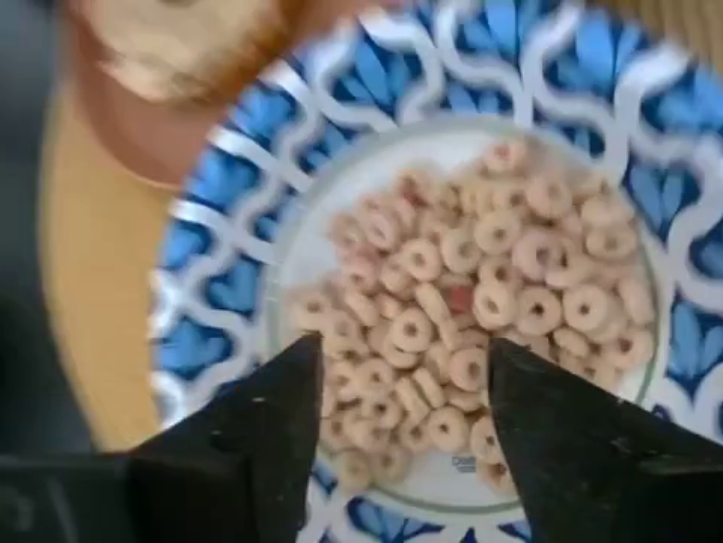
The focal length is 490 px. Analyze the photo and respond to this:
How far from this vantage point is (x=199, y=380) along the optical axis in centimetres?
16.5

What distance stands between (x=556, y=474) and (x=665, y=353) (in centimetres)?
7.6

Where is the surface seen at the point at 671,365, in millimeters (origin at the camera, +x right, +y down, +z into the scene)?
(81, 25, 127)

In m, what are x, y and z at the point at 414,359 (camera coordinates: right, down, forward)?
(0.017, 0.029, 0.158)

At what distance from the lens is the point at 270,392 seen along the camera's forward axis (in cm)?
7.5

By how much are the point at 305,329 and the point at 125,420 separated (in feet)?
0.375

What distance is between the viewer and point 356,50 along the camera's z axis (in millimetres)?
145

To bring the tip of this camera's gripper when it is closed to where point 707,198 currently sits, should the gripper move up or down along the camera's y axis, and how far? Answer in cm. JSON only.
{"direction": "up", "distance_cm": 3.6}

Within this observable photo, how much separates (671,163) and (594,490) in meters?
0.088

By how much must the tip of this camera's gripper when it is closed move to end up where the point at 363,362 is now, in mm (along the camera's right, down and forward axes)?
(-10, 12, 56)

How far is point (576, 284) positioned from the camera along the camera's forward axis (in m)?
0.137

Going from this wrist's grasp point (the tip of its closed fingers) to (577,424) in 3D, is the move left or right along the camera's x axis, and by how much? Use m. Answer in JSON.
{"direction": "right", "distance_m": 0.019}

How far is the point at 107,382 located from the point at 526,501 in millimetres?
211

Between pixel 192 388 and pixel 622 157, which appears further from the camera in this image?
pixel 192 388

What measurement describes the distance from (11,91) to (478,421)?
1.055 feet

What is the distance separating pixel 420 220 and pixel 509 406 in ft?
0.276

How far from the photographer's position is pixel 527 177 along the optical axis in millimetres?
146

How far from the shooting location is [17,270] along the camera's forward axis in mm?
273

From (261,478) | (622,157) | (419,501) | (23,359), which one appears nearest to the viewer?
(261,478)

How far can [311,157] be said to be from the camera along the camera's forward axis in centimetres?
17.1

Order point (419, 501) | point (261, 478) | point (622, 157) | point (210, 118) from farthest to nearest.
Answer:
point (210, 118) → point (419, 501) → point (622, 157) → point (261, 478)

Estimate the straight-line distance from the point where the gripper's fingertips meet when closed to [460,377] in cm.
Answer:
4.8

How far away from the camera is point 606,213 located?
13.5 centimetres

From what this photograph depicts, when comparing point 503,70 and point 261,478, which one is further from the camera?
point 503,70

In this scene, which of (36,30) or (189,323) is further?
(36,30)

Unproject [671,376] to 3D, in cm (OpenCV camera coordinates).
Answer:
(8.1, 2.7, 12.6)

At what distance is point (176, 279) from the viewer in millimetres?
166
